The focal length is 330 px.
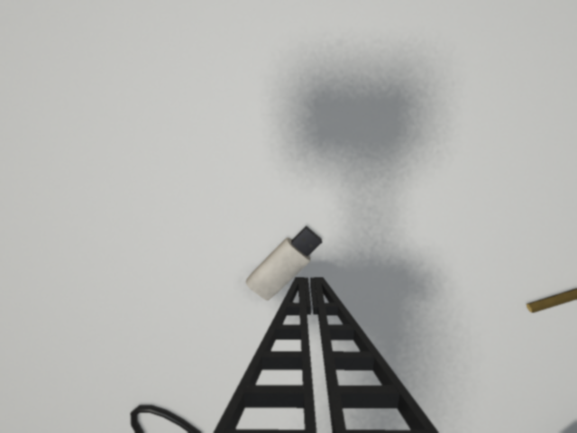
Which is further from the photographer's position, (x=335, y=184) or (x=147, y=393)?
(x=147, y=393)

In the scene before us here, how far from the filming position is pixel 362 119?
6.27 inches

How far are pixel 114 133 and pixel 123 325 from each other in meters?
0.12

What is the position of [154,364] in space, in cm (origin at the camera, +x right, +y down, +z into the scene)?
(-8.7, 9.7, 21.5)

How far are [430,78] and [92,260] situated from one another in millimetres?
201

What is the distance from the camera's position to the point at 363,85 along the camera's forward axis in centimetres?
15.4

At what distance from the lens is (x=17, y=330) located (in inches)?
8.11

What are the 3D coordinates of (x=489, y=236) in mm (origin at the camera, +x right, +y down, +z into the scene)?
(110, 11, 181)

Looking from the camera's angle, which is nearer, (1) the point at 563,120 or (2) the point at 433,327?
(1) the point at 563,120

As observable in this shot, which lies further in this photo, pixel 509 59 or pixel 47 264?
pixel 47 264

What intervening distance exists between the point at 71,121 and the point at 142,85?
4.1 cm

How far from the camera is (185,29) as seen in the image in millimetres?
146

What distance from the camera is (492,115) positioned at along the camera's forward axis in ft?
0.52

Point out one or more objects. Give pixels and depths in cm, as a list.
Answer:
- plug (283, 263): 17.6 cm

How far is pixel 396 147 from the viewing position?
164 millimetres

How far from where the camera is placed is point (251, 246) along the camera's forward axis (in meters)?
0.18

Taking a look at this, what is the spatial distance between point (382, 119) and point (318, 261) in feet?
0.27

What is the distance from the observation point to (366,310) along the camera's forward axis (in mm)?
199
